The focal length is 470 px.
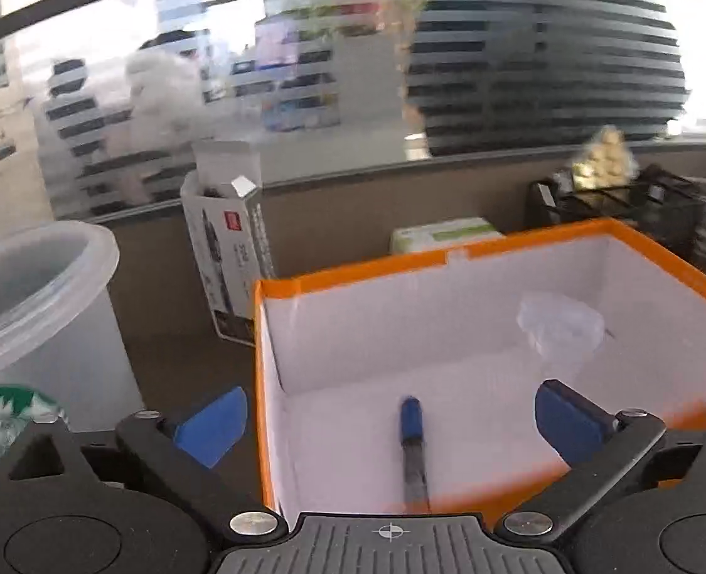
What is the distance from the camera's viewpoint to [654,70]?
409 millimetres

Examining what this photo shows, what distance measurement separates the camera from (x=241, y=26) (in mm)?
342

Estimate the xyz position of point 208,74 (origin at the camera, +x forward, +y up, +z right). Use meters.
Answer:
(0.357, 0.179, -0.126)

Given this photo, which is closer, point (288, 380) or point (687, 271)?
point (687, 271)

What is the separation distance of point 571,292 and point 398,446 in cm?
19.2

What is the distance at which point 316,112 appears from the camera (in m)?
0.391

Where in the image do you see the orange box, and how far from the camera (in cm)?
[524,245], 33.1 cm

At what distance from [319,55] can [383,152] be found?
0.107 m

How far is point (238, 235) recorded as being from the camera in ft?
1.164

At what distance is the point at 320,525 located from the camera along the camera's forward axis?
0.064 m

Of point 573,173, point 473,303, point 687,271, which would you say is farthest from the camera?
point 573,173

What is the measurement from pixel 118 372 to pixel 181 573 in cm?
22.3

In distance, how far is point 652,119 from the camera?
0.439 m

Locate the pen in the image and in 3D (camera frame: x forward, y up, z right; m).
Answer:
(414, 452), at (0.286, -0.106, 0.038)

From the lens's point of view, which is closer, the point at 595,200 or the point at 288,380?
the point at 288,380

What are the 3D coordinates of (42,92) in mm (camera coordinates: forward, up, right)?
(329, 171, -287)

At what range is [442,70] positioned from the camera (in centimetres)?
38.7

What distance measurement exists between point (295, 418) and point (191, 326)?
0.176m

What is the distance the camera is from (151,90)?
353mm
